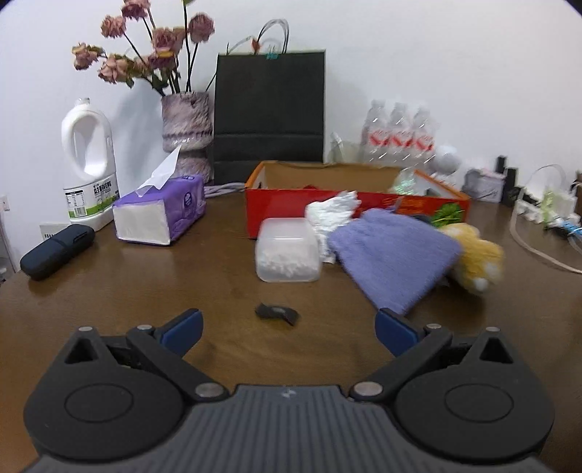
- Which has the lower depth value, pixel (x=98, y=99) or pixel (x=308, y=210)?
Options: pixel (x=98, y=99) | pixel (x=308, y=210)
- pixel (x=308, y=210)
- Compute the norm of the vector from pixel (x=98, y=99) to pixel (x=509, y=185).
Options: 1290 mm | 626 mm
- 1290 mm
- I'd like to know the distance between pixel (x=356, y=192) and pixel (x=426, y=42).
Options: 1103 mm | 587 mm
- 587 mm
